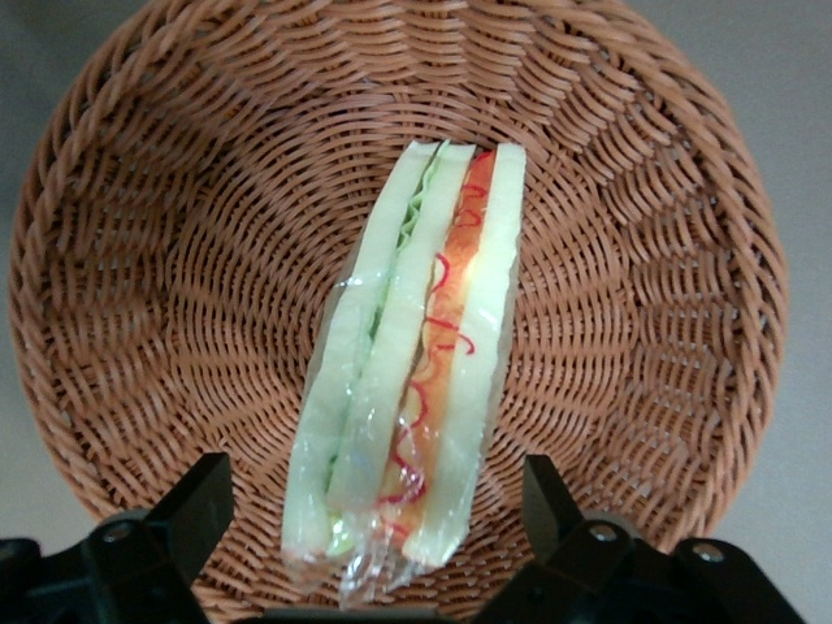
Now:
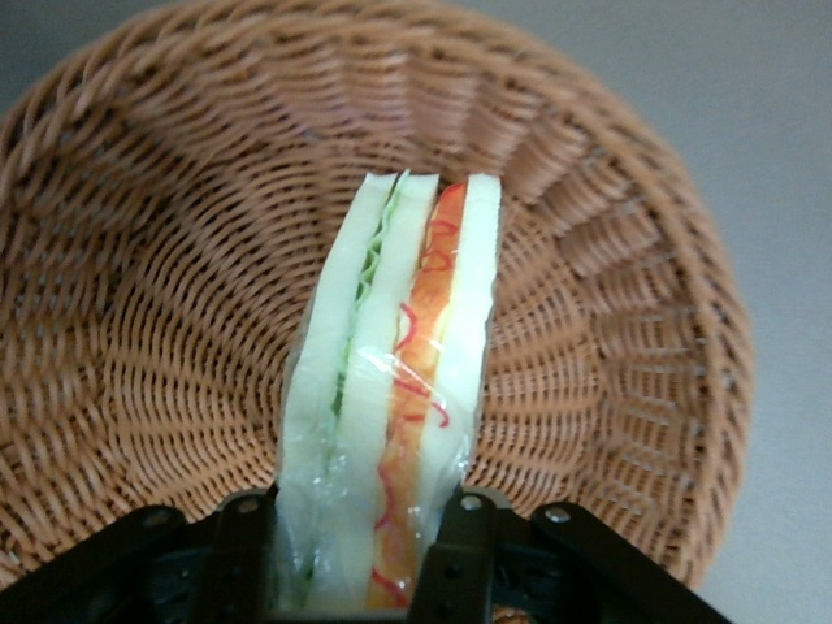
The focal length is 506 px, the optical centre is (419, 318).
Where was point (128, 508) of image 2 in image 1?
[187, 436]
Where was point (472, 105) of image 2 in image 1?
[526, 53]
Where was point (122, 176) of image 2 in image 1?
[193, 117]
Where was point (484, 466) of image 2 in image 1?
[519, 405]
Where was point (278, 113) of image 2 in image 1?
[340, 59]
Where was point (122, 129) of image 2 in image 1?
[198, 69]
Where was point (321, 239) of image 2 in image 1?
[375, 183]
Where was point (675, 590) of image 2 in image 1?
on the gripper
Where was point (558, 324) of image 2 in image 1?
[597, 271]
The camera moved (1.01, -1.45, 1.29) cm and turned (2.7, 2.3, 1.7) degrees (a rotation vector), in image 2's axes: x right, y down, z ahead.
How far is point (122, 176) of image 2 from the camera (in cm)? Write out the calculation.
Same point in image 1: (193, 117)
Lens distortion: small
Without the rotation = (193, 117) rotated by (-2.7, -2.3, -1.7) degrees = (167, 148)
Disparity in x = 167 − 122 = 45 px
Pixels from centre = 167 − 419 = -252 px
Depth = (focal length × move right − pixels from centre × move ahead) ÷ disparity = (506 × 1.01 − (-252) × 1.29) ÷ 45 = (511.06 − (-325.08)) ÷ 45 = 836.14 ÷ 45 = 18.6 cm
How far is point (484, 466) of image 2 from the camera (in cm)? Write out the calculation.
Same point in image 1: (519, 405)
Lens distortion: small
Without the rotation = (519, 405) rotated by (-2.7, -2.3, -1.7) degrees = (502, 426)
Disparity in y = 426 − 466 = -40 px
Pixels from centre = 426 − 318 = 108 px
Depth = (focal length × move down − pixels from centre × move ahead) ÷ disparity = (506 × (-1.45) − 108 × 1.29) ÷ (-40) = (-733.7 − 139.32) ÷ (-40) = -873.02 ÷ (-40) = 21.8 cm
